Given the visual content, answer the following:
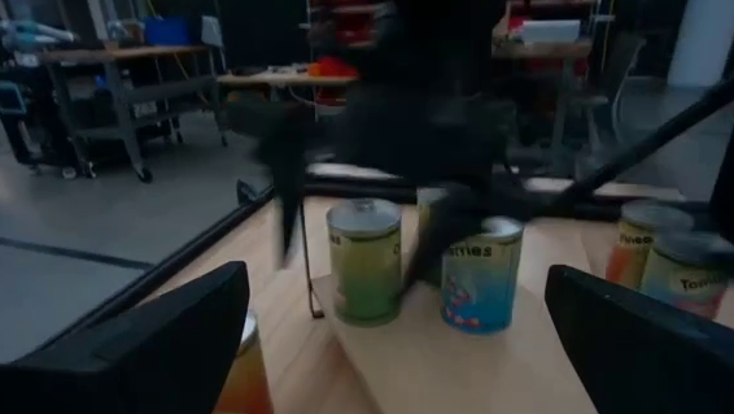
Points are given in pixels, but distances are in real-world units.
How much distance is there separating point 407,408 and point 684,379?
0.861 feet

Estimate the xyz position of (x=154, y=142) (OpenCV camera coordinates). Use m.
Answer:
(-2.424, -0.741, 4.808)

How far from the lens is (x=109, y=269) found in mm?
2283

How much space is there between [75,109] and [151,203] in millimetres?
1269

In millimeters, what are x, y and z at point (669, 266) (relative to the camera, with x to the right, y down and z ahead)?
(283, 56, 385)

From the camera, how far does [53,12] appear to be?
4.911m

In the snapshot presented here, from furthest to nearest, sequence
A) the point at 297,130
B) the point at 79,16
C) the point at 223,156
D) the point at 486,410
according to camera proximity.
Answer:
the point at 79,16 > the point at 223,156 > the point at 486,410 > the point at 297,130

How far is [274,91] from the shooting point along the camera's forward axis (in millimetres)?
3587

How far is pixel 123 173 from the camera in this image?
3808 millimetres

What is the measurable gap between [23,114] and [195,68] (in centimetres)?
146.3

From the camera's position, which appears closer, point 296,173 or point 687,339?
point 687,339

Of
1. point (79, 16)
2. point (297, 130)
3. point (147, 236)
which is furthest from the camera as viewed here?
point (79, 16)

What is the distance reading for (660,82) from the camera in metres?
4.953

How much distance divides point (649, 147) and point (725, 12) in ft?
17.354

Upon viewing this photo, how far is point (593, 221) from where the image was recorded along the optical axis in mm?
673

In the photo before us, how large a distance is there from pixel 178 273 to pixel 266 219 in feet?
0.612

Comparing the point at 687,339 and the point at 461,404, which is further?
the point at 461,404

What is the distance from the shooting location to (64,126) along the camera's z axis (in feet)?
11.828

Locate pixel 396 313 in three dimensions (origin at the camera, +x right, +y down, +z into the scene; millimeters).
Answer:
(27, 100, 394)

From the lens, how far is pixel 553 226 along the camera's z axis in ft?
2.175

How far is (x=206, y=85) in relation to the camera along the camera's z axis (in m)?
4.051

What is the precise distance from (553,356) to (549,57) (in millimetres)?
2524
